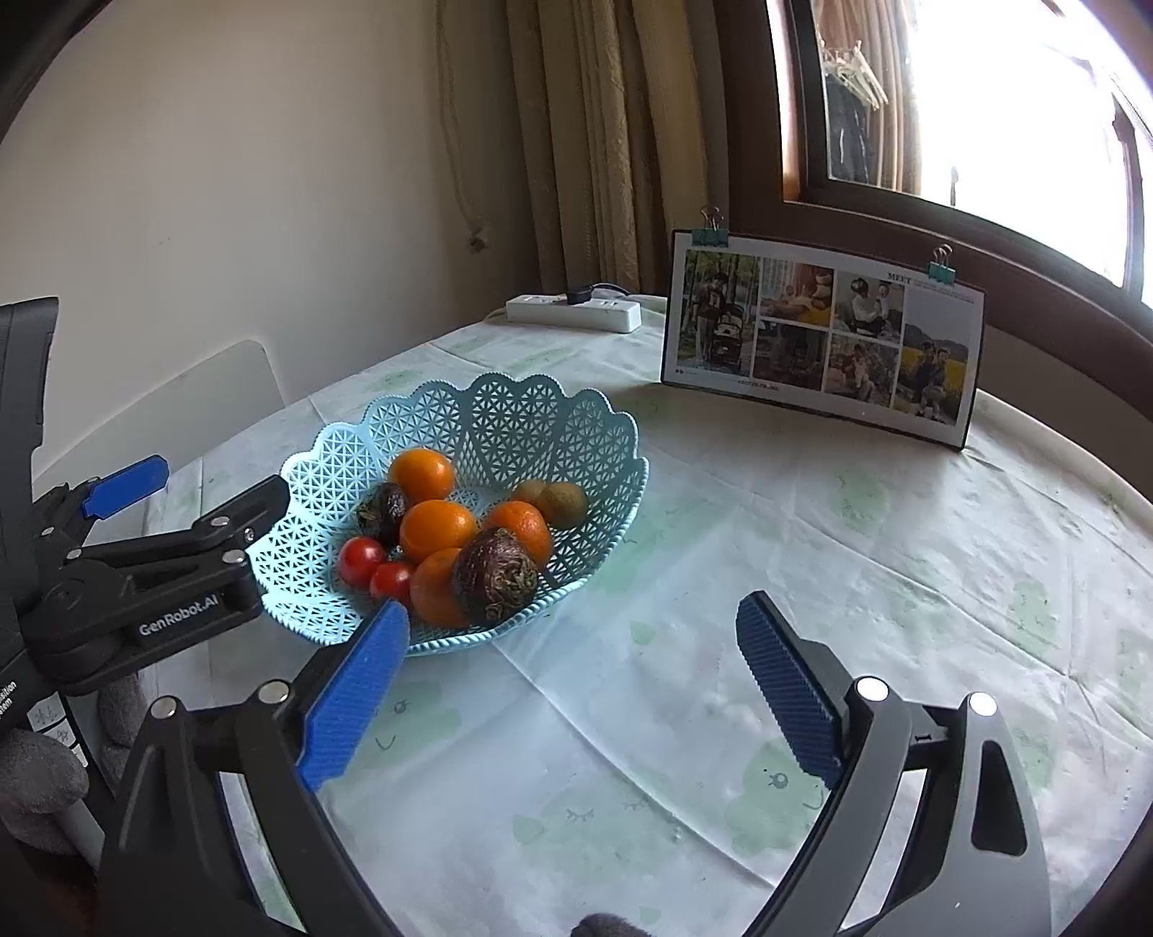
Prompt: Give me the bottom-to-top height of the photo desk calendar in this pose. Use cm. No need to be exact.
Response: 12

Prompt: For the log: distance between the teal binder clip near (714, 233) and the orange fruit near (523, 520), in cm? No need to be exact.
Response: 30

